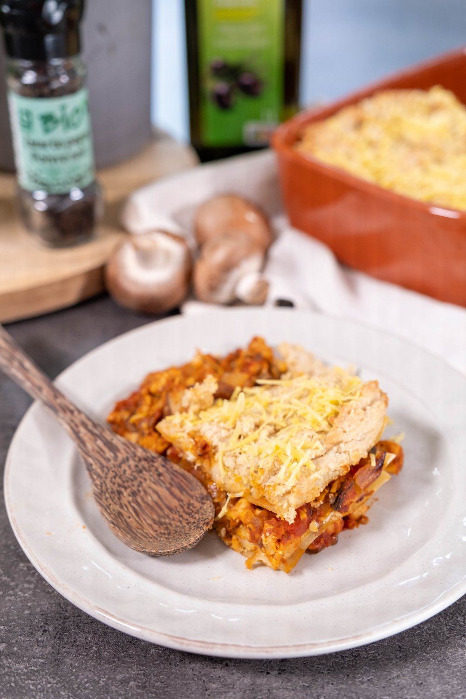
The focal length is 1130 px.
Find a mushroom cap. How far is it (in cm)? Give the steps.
Location: (149, 272)
Opposite edges: (109, 292), (189, 252)
Size in the image = √((189 − 109)² + (292 − 252)²) = 89 px
True size ≈ 5.9 cm
Distance from the camera = focal length × true size ÷ size in the image = 1130 × 5.9 ÷ 89 = 74.9 cm
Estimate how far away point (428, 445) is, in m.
0.610
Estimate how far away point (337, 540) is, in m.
0.570
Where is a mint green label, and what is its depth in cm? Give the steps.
Location: (51, 141)
Opposite edges: (43, 98), (63, 193)
Size in the image = √((63 − 43)² + (193 − 98)²) = 97 px
True size ≈ 6.4 cm
Distance from the camera = focal length × true size ÷ size in the image = 1130 × 6.4 ÷ 97 = 74.6 cm
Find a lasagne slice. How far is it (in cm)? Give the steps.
Location: (270, 444)
Opposite edges: (140, 390), (376, 489)
Size in the image = √((376 − 140)² + (489 − 390)²) = 256 px
True size ≈ 13.1 cm
Distance from the camera = focal length × true size ÷ size in the image = 1130 × 13.1 ÷ 256 = 57.8 cm
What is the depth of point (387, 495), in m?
0.593
